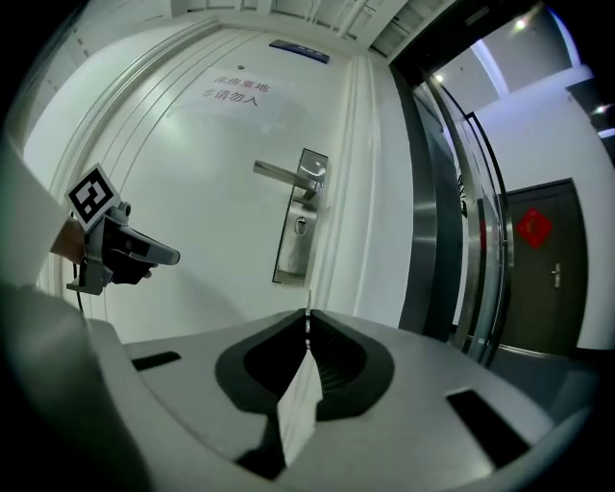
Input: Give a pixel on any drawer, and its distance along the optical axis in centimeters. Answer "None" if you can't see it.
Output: None
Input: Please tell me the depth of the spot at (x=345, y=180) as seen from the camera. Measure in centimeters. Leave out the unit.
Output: 33.1
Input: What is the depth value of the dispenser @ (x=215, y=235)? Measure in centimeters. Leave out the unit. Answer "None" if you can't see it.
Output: None
